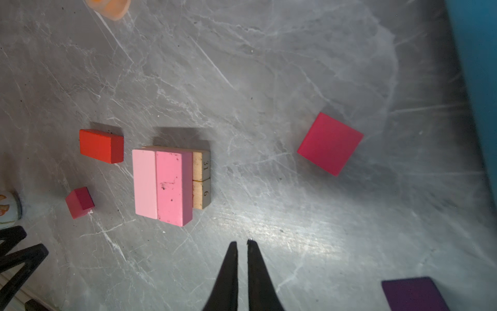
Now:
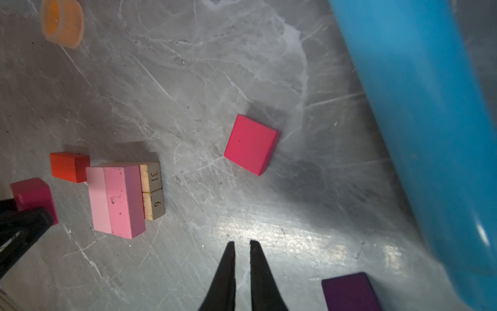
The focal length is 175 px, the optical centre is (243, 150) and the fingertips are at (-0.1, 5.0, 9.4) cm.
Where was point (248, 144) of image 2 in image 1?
[328, 144]
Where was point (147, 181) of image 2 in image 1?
[200, 169]
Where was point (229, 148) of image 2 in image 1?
[305, 145]
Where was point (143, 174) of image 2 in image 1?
[196, 162]
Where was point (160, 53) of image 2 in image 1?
[224, 38]
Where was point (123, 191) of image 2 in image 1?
[178, 178]
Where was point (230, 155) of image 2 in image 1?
[305, 153]
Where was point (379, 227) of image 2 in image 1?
[453, 236]
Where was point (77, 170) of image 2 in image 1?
[112, 150]
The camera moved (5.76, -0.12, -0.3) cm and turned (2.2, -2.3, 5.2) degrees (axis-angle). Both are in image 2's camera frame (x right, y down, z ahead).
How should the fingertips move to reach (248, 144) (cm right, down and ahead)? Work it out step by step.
In image 1: (328, 144)
Lens distortion: small
Without the rotation = (328, 144) rotated by (-2.2, 2.3, -5.2) degrees = (336, 143)
Disparity in x = 336 - 248 = 88 px
Pixels from centre = 336 - 243 = 93 px
Depth = (focal length × move right - pixels from centre × move ahead) / disparity = (175 × 5.76 - 93 × (-0.3)) / 88 = (1008 - (-27.9)) / 88 = 1035.9 / 88 = 11.8 cm
Right of the camera = (x - centre x) × depth / focal length = (248 - 243) × 11.8 / 175 = 0.3 cm
Down from the camera = (y - centre y) × depth / focal length = (144 - 150) × 11.8 / 175 = -0.4 cm
From the fingertips = (right, down, depth) - fingertips = (0.3, -0.4, 11.8) - (-0.1, 5.0, 9.4) = (0.4, -5.4, 2.4) cm
Between the fingers? no
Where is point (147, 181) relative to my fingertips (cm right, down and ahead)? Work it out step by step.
In image 1: (200, 169)
Lens distortion: small
Without the rotation = (200, 169) rotated by (-2.2, 2.3, -5.2) degrees = (209, 179)
Disparity in x = 209 - 147 = 62 px
Pixels from centre = 209 - 243 = -34 px
Depth = (focal length × move right - pixels from centre × move ahead) / disparity = (175 × 5.76 - (-34) × (-0.3)) / 62 = (1008 - 10.2) / 62 = 997.8 / 62 = 16.1 cm
Right of the camera ≈ -8.9 cm
Down from the camera ≈ 2.6 cm
From the fingertips = (right, down, depth) - fingertips = (-8.9, 2.6, 16.1) - (-0.1, 5.0, 9.4) = (-8.8, -2.4, 6.7) cm
Between the fingers? no
